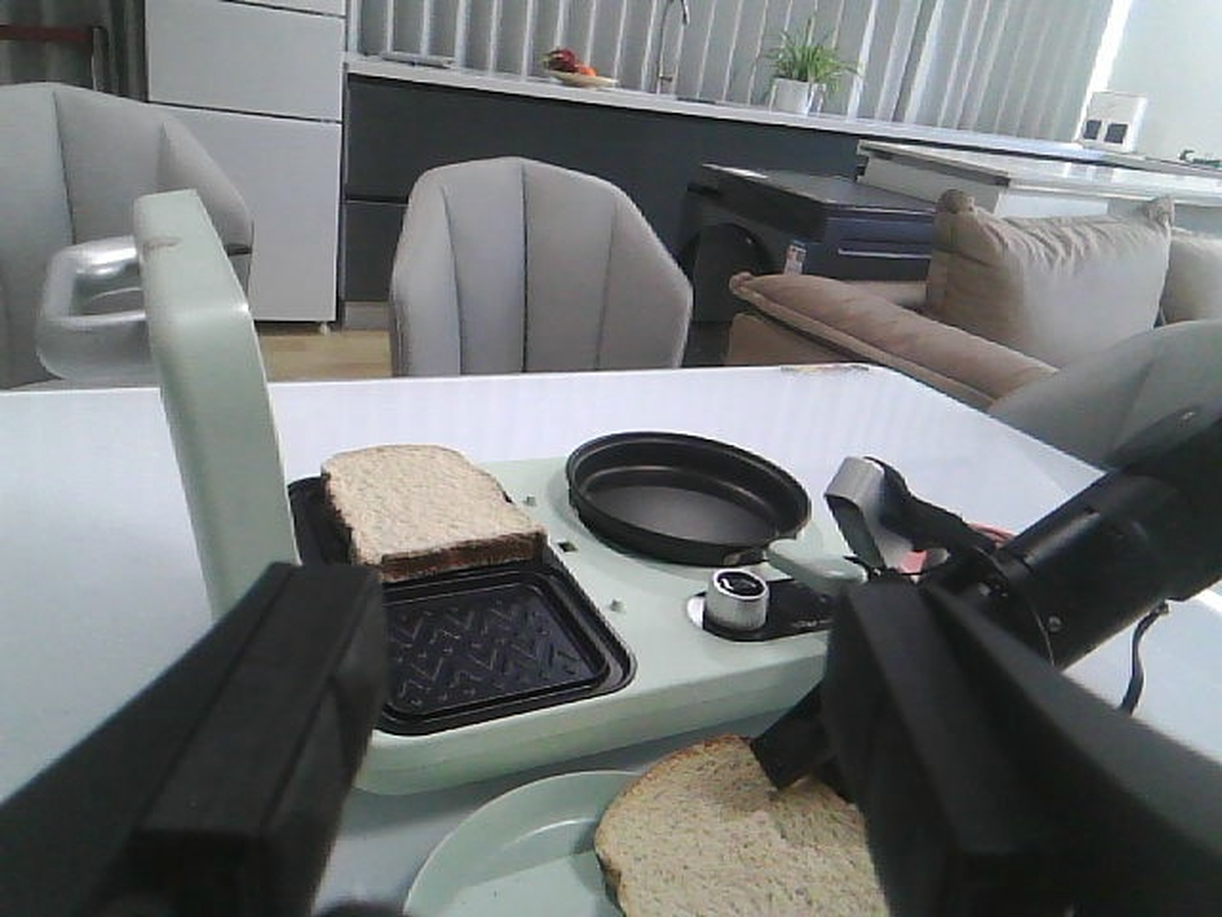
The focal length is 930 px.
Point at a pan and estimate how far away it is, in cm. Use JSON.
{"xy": [680, 497], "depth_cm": 66.0}
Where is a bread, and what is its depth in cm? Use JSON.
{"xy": [697, 839], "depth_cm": 39.2}
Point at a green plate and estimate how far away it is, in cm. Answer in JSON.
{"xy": [520, 858], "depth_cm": 41.0}
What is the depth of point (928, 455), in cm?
95.5
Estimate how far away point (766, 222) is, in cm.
232.8
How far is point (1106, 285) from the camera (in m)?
2.198
